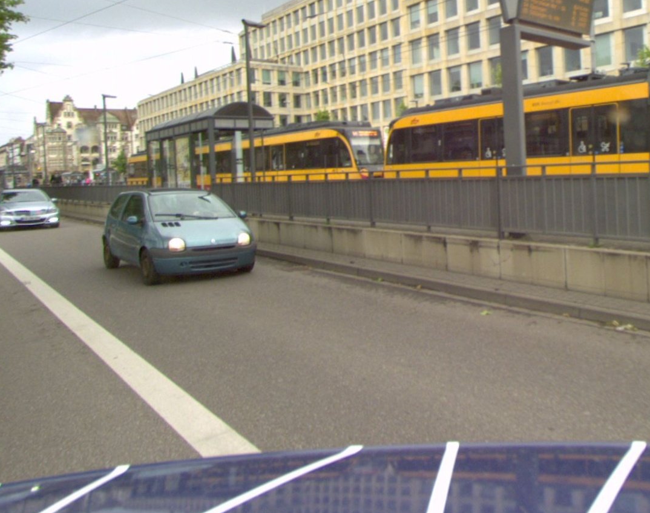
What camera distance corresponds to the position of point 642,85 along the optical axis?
12043 millimetres

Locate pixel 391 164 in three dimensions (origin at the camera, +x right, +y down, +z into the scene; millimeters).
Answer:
(2811, -3656, 21943)

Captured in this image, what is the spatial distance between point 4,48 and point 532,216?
25234mm

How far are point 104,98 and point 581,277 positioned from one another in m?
23.6

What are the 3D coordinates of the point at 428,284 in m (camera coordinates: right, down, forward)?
(1.47, 0.39, 7.56)

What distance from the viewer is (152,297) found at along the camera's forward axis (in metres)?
8.87

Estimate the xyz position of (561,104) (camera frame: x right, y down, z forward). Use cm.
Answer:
(671, -420, 1412)

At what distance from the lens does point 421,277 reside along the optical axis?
807cm

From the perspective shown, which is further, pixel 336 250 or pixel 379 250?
pixel 336 250

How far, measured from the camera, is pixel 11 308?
8950 millimetres

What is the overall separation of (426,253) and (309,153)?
23.7m

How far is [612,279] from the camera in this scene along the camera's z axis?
5386 millimetres

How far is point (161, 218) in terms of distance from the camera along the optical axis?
37.4ft

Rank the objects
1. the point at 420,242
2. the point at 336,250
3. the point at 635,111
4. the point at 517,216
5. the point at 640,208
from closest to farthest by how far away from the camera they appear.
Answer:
1. the point at 640,208
2. the point at 517,216
3. the point at 420,242
4. the point at 336,250
5. the point at 635,111

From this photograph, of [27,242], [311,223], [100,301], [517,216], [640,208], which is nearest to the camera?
[640,208]

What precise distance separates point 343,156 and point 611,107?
1339 cm

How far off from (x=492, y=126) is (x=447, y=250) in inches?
412

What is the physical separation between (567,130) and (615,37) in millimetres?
29559

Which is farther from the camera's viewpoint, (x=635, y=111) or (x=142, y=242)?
(x=635, y=111)

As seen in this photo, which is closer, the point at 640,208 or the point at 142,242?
the point at 640,208

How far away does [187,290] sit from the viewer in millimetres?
9281

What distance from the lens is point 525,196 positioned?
253 inches

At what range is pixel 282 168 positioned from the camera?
95.0 ft
